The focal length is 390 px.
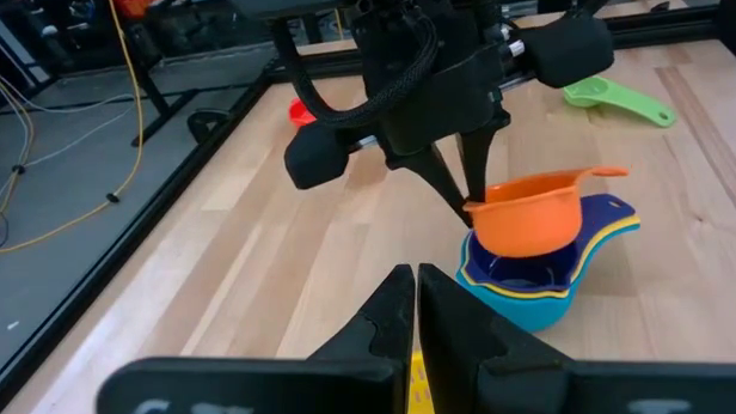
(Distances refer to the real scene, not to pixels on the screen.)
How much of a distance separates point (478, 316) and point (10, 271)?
2796 millimetres

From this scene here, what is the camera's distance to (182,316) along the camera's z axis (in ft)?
1.249

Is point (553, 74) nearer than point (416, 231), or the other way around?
point (553, 74)

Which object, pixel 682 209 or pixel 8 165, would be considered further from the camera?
pixel 8 165

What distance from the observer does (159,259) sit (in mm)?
452

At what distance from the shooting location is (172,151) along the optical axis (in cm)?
268.3

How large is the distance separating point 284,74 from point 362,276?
1.680ft

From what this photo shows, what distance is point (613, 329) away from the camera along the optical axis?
27.7cm

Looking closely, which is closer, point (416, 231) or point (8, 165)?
point (416, 231)

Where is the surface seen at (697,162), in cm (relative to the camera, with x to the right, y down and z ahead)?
(32.9, -4.5, 37.6)

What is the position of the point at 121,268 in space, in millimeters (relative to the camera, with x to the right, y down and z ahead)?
(-288, 72, 454)

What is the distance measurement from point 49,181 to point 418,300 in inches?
138.53

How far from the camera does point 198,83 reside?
11.439 ft

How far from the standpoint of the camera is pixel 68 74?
14.051ft

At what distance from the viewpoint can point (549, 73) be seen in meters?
0.198

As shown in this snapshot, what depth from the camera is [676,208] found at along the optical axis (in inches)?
13.43

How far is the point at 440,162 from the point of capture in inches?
9.23

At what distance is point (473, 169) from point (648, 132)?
1.029ft

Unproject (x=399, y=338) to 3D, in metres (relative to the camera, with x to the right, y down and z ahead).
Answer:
(0.005, 0.022, 0.065)

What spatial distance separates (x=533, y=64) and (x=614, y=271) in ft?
0.668

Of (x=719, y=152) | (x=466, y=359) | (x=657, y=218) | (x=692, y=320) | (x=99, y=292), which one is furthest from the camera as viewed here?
(x=99, y=292)

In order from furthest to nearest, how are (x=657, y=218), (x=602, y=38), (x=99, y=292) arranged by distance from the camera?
(x=99, y=292) > (x=657, y=218) > (x=602, y=38)

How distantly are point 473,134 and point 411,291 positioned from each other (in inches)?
6.23
